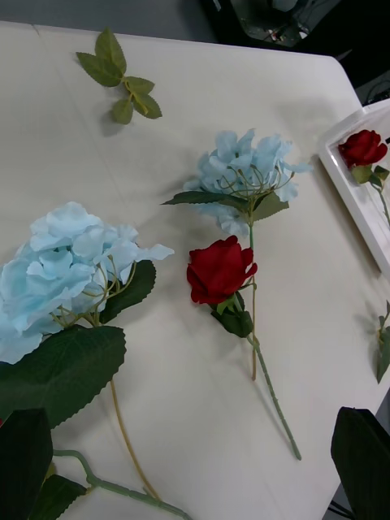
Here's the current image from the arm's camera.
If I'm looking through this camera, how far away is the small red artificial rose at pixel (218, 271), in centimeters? It's roughly 36.1 cm from the lens.
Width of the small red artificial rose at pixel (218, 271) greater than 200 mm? No.
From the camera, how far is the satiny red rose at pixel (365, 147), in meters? Somewhere near 0.682 m.
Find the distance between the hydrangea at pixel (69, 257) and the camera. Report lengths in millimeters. It's about 247 mm away.
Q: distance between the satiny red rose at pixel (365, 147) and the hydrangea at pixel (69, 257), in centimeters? Around 68.3 cm.
